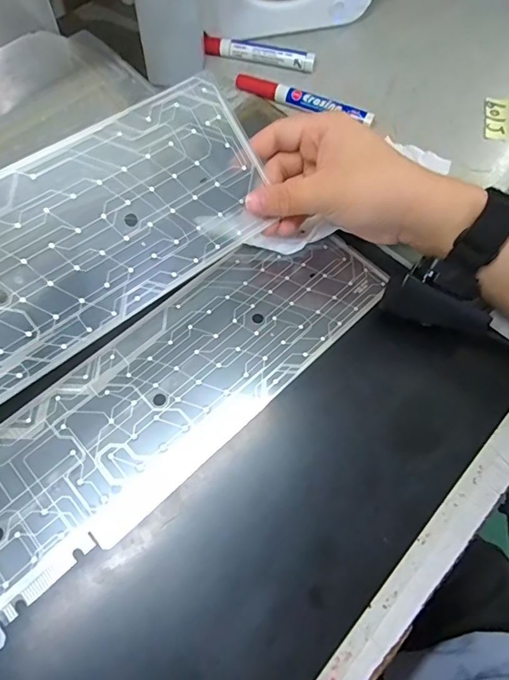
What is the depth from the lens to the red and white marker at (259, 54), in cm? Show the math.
Opposite edges: (203, 43), (315, 63)
Physical size parallel to the image plane ≈ 11.6 cm
Size in the image = √((315 - 203)² + (63 - 43)²) = 114 px
Focal length ≈ 450 px
Depth = focal length × physical size / size in the image = 450 × 11.6 / 114 = 45.8 cm
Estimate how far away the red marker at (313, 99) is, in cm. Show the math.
Opposite edges: (234, 80), (372, 122)
Physical size parallel to the image plane ≈ 13.9 cm
Size in the image = √((372 - 234)² + (122 - 80)²) = 144 px
Depth = focal length × physical size / size in the image = 450 × 13.9 / 144 = 43.4 cm
